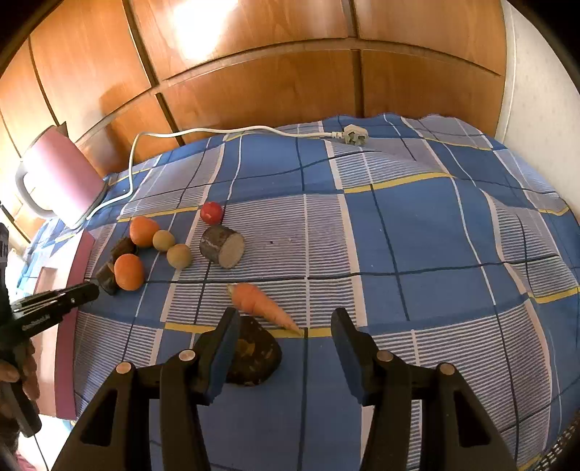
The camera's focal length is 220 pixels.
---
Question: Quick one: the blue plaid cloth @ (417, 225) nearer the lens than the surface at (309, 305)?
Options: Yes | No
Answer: No

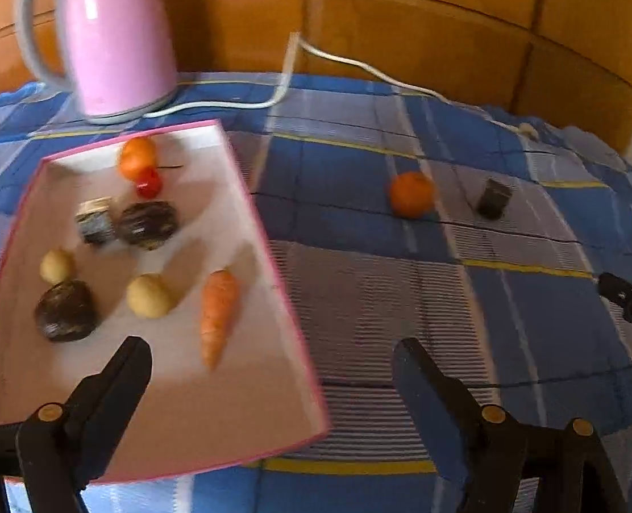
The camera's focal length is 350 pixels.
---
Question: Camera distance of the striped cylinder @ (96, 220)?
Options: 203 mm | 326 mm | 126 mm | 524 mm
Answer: 203 mm

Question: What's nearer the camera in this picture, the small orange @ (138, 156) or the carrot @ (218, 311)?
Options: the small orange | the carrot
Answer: the carrot

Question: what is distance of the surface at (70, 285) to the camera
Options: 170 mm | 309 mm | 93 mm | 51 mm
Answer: 170 mm

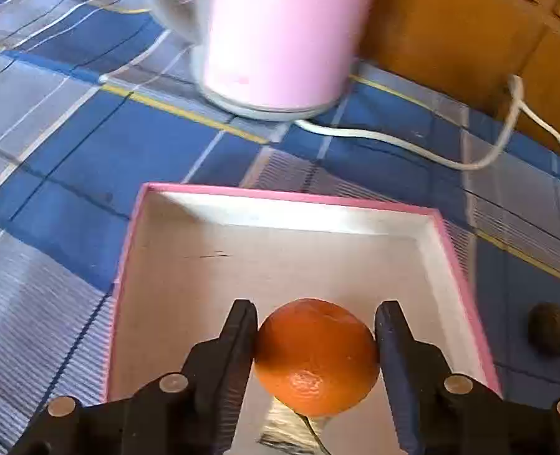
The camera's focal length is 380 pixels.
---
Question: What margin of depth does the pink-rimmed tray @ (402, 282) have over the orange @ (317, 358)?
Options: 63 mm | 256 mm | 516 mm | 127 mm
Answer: 127 mm

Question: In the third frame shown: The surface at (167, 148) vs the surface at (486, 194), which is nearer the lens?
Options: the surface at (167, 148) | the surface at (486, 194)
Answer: the surface at (167, 148)

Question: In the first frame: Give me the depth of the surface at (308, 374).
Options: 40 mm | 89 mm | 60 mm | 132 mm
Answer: 132 mm

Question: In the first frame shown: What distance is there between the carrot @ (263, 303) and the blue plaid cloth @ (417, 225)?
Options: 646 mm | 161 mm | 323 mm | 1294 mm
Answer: 161 mm

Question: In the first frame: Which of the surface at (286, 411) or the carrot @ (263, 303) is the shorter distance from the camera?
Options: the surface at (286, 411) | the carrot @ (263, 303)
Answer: the surface at (286, 411)

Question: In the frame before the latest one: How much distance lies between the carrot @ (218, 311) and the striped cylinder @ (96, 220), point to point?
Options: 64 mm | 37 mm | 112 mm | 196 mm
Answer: 112 mm

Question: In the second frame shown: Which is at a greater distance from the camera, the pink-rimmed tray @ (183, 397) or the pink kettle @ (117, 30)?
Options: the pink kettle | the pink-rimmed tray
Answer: the pink kettle

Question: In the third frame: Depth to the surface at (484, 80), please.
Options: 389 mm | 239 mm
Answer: 389 mm

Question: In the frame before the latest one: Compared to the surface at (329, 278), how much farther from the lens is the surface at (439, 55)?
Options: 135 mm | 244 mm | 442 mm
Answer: 244 mm

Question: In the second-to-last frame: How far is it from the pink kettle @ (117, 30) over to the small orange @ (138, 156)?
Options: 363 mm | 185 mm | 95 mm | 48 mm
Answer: 185 mm

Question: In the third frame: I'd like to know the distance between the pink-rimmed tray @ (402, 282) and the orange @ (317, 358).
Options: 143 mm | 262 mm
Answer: 143 mm

